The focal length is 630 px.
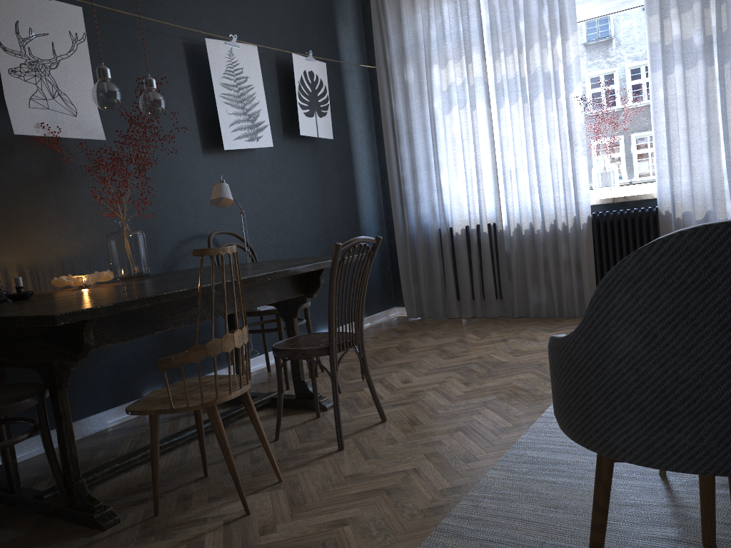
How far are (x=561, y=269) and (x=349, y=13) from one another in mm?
2728

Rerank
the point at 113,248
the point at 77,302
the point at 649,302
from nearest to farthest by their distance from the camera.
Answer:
the point at 649,302, the point at 77,302, the point at 113,248

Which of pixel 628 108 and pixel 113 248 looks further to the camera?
pixel 628 108

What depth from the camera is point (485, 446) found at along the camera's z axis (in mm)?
2343

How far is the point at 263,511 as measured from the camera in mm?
2014

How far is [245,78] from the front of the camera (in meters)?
4.03

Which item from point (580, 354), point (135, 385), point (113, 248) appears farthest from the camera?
point (135, 385)

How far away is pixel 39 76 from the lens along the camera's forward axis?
2.88m

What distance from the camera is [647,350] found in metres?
1.15

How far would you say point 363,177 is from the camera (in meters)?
5.33

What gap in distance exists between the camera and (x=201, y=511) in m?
2.06

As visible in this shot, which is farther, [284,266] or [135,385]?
[135,385]

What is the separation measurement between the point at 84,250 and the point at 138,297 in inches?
55.8

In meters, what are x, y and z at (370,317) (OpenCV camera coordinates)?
(0.04, 0.28, 5.29)

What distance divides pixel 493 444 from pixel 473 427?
21 cm

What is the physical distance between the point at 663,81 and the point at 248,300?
3120 millimetres

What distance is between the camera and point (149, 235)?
347cm

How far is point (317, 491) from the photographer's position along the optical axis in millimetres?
2112

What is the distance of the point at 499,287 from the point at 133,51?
3.04 m

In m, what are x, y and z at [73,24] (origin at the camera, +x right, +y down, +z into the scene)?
(-1.40, -1.25, 3.04)

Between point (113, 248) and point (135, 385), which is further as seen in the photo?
point (135, 385)

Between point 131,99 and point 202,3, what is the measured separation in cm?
90

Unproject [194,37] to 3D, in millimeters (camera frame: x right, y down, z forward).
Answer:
(-1029, -1485, 3808)
